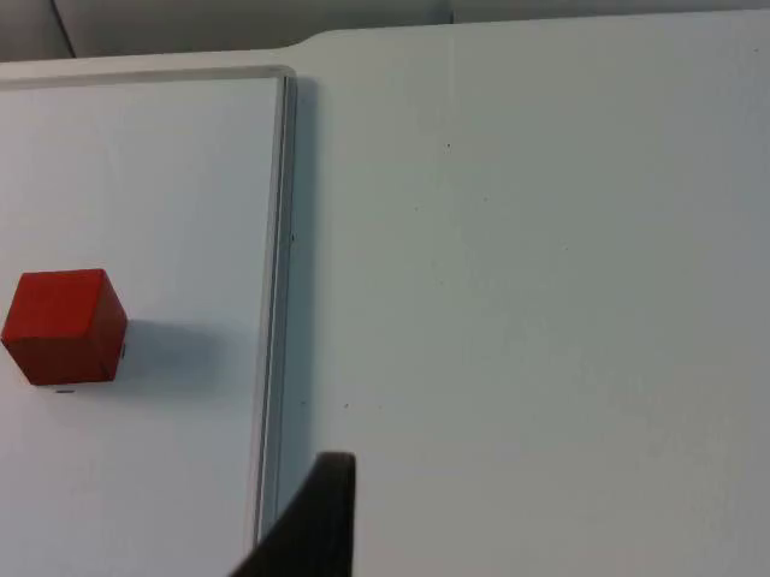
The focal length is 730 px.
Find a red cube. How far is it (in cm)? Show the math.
Location: (65, 323)
Edges: (60, 272), (66, 382)
Span in the image = sqrt((66 - 60)^2 + (382 - 272)^2) = 110 px
Real span ≈ 6.7 cm
Distance from the camera = focal length * real span / span in the image = 730 * 6.7 / 110 = 44.5 cm
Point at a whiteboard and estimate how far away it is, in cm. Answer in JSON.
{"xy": [142, 179], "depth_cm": 57.4}
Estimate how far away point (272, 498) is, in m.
0.40
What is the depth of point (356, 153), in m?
0.59
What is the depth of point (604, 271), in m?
0.50
